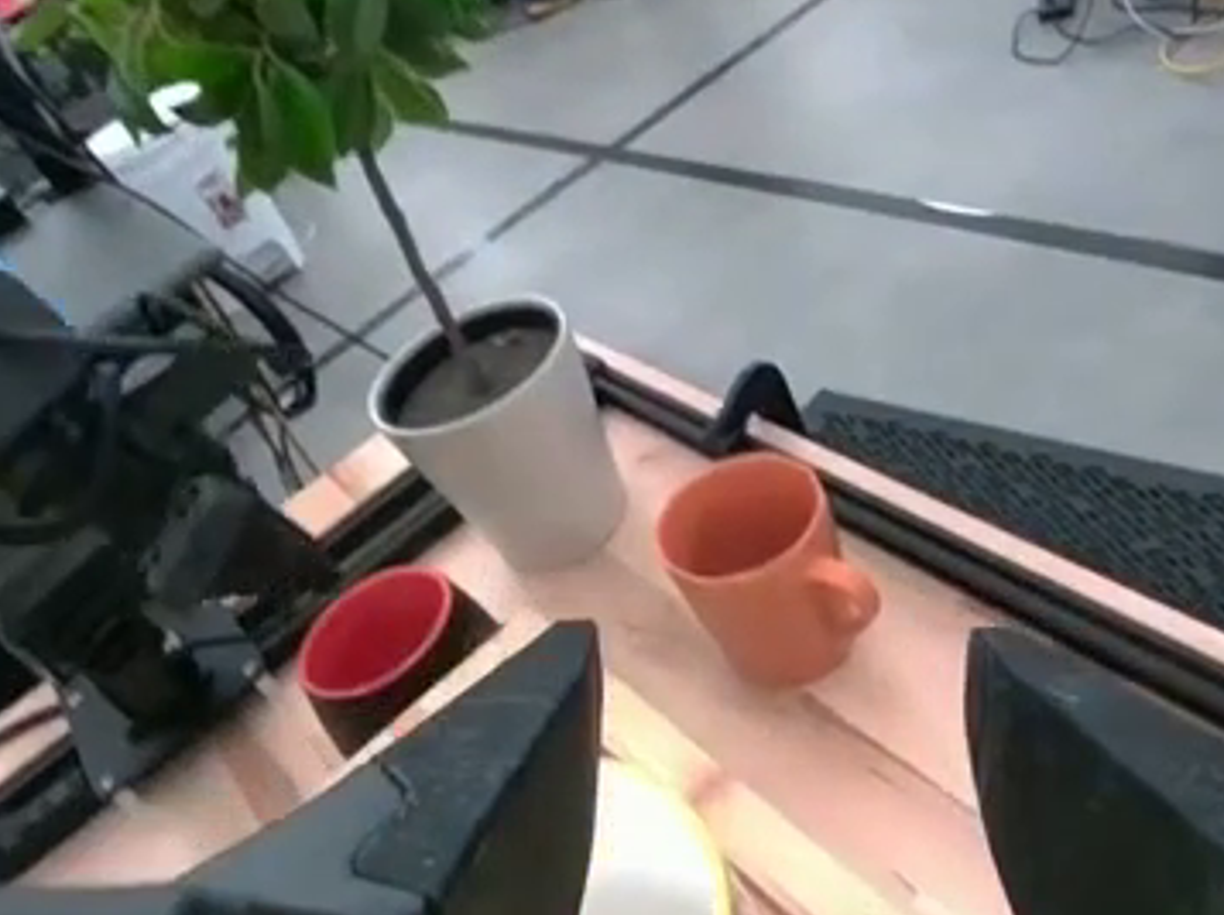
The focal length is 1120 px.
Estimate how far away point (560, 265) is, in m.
3.01
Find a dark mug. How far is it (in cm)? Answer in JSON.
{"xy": [406, 625], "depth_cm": 59.1}
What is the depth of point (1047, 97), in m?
2.81
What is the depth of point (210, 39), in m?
0.48
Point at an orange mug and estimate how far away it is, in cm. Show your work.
Position in the image: (786, 601)
Opposite edges: (711, 471), (831, 671)
Size in pixels = √((831 - 711)² + (671 - 471)²) = 233 px
Actual size ≈ 12.0 cm
Depth = focal length × actual size / size in pixels = 1120 × 12.0 / 233 = 57.7 cm
